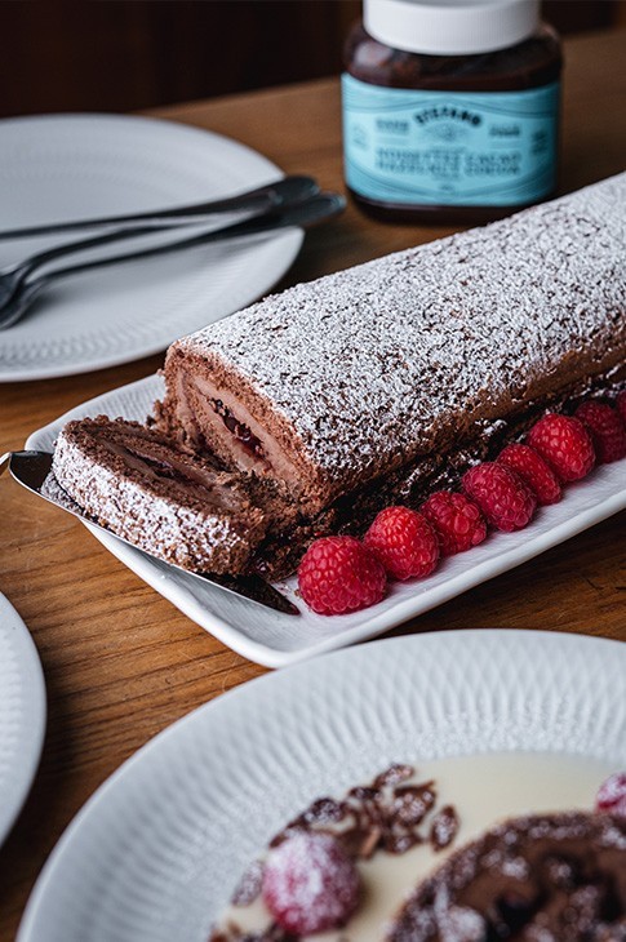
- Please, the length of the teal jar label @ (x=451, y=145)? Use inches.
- 3 inches.
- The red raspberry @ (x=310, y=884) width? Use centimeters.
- 2 centimeters.
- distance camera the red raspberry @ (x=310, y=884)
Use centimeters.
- 40 centimeters.
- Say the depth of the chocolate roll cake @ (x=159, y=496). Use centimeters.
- 51 centimeters.
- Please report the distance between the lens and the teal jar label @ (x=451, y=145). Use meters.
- 0.66 meters.
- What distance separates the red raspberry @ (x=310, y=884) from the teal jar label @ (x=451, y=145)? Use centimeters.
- 34 centimeters.
